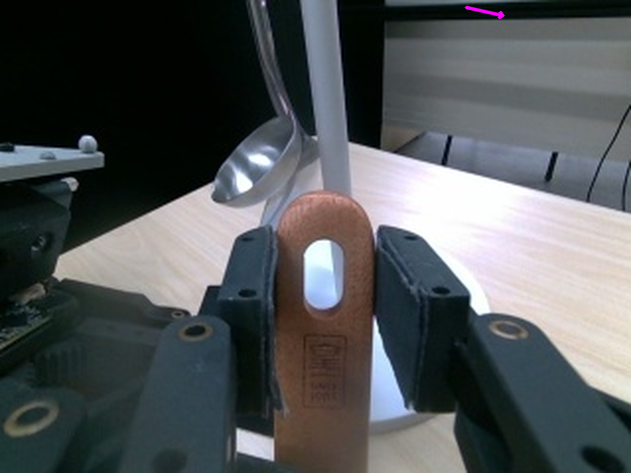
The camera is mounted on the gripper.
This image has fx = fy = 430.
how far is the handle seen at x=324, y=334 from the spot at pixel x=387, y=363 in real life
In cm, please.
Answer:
21.9 cm
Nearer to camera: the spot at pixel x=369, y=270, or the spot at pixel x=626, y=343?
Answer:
the spot at pixel x=369, y=270
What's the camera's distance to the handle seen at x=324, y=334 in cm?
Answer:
9.2 cm
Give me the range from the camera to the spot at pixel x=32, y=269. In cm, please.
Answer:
13.8 cm
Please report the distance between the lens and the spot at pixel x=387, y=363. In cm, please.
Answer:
29.6 cm
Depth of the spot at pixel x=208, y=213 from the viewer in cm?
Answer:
52.6 cm
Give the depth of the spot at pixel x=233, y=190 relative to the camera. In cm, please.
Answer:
26.4 cm
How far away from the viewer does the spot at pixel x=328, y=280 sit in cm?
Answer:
37.2 cm
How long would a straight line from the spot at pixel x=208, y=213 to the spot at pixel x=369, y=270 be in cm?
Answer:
45.7 cm
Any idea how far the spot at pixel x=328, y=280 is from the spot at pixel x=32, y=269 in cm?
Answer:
25.8 cm
